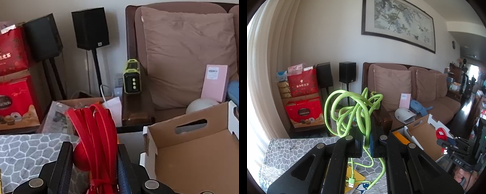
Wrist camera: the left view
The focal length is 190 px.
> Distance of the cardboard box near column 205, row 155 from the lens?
roughly 31.1 centimetres
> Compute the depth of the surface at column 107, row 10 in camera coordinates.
roughly 112.4 centimetres
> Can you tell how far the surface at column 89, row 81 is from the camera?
roughly 127.2 centimetres
